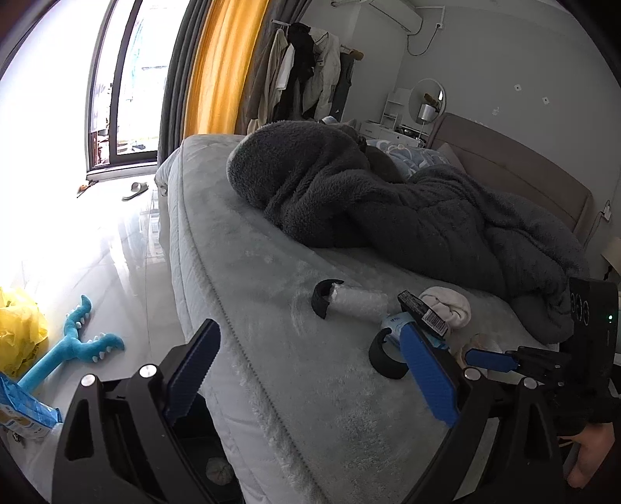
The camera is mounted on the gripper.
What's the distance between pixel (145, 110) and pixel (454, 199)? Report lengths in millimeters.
Somewhere around 2276 mm.
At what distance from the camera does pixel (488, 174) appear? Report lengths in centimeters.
I'd say 138.2 cm.
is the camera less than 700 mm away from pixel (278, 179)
yes
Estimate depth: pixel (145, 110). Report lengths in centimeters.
139.8 cm, roughly.
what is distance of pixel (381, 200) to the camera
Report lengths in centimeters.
Roughly 32.3 cm.
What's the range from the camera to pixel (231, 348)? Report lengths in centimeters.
I'd estimate 19.9 cm.
